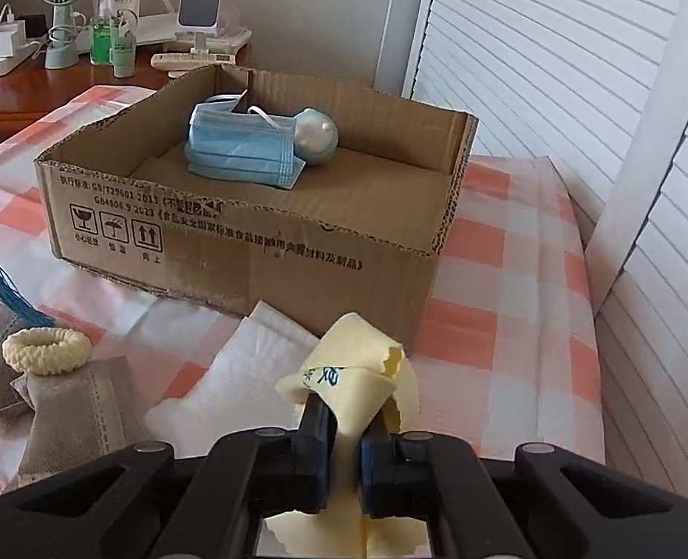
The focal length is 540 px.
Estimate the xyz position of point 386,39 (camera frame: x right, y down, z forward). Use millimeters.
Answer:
(89, -500, 1074)

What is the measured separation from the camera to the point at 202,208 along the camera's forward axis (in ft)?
0.945

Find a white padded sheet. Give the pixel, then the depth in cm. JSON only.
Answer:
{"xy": [230, 389], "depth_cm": 26.7}

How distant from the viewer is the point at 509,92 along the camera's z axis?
688mm

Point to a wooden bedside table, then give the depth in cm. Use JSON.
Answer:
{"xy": [15, 100], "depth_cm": 69.7}

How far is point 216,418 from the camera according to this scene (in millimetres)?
254

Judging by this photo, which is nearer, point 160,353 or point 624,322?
point 160,353

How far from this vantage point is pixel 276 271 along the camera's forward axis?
299 mm

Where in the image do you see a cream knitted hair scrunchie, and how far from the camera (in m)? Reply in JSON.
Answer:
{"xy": [46, 350], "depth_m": 0.244}

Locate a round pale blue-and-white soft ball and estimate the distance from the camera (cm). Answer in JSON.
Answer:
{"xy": [316, 135], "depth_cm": 44.1}

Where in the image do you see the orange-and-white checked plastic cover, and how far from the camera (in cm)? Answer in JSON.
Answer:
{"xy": [511, 293], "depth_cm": 38.2}

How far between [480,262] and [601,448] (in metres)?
0.170

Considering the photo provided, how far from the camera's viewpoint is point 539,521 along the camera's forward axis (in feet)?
0.243

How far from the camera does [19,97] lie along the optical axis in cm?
70.5

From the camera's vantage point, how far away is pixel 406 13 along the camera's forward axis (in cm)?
103.6

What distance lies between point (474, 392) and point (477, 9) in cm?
69.7

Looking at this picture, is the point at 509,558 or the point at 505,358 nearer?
the point at 509,558

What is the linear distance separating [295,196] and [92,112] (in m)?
0.291

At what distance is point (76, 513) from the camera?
0.069 metres

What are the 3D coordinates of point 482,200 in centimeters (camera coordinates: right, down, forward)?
(12.5, -7.2, 48.5)

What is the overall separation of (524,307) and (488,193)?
6.30 inches

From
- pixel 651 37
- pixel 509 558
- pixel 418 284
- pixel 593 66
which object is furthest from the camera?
pixel 593 66
